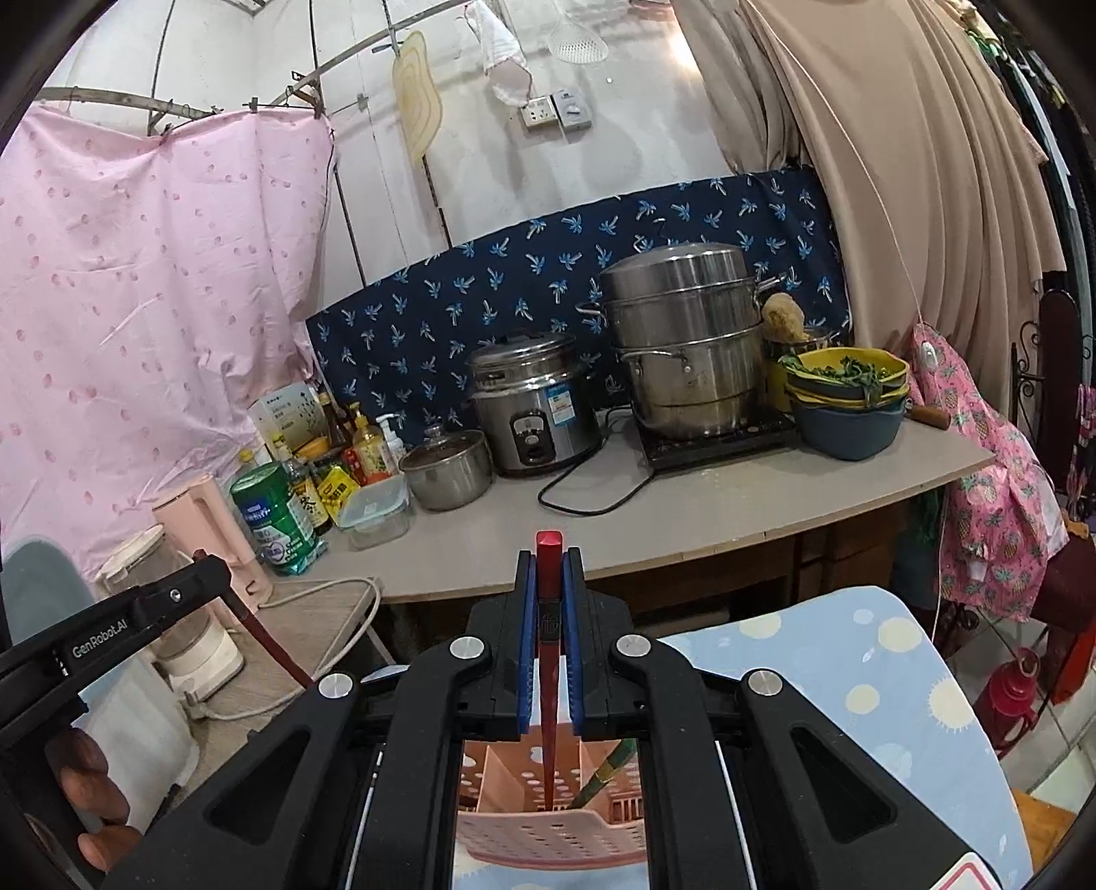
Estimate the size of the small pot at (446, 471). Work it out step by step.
Real size ≈ 17.7 cm
Opposite edges: (410, 487), (486, 444)
Size in the image = √((486 - 410)² + (487 - 444)²) = 87 px
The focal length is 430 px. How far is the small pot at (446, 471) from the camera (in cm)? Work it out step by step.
Distance = focal length × real size / size in the image = 430 × 17.7 / 87 = 87.5 cm
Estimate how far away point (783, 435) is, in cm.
67.9
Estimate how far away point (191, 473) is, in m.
0.625
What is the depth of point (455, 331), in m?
1.035
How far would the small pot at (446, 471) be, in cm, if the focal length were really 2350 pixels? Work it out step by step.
Distance = focal length × real size / size in the image = 2350 × 17.7 / 87 = 478.1 cm
